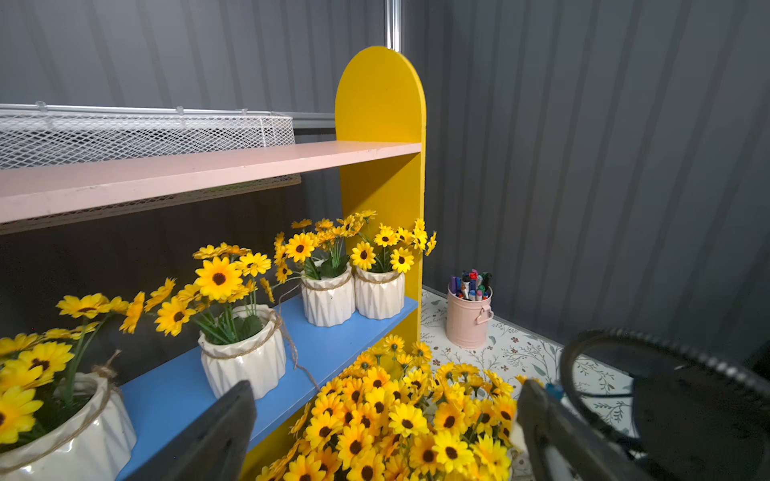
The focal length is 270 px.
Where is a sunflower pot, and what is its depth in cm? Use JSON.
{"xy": [327, 294], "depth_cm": 43.2}
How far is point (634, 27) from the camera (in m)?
0.442
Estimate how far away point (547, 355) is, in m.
0.573
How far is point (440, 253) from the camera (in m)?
0.834
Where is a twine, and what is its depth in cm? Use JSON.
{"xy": [102, 369], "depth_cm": 26.0}
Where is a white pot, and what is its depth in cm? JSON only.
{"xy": [260, 366], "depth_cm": 32.3}
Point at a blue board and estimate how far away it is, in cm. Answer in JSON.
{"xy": [169, 395], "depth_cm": 34.2}
